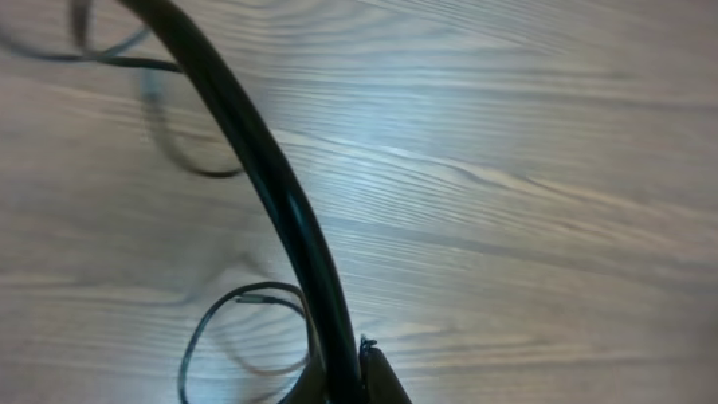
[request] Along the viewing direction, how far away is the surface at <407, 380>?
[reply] 436 mm
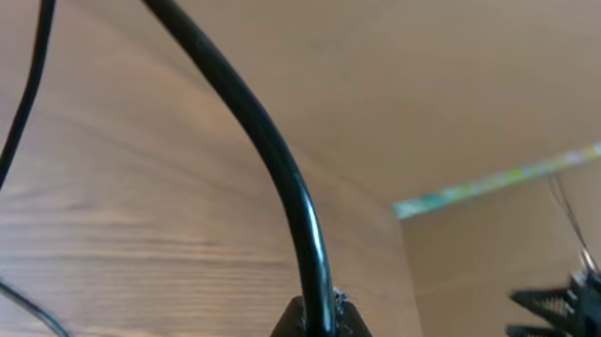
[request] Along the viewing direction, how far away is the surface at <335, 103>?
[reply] 811 mm
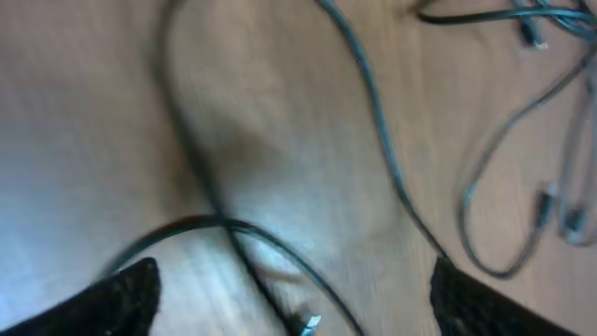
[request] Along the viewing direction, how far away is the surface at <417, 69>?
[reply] 210 mm
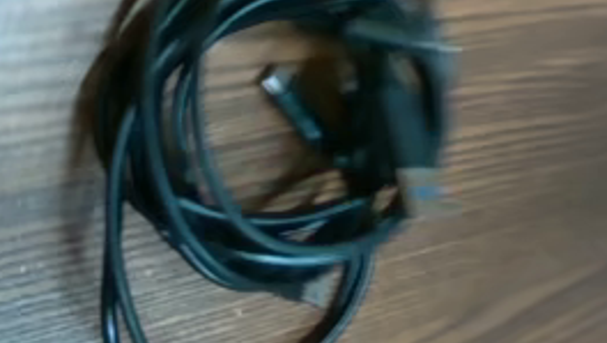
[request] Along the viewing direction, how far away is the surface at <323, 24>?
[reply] 252 mm
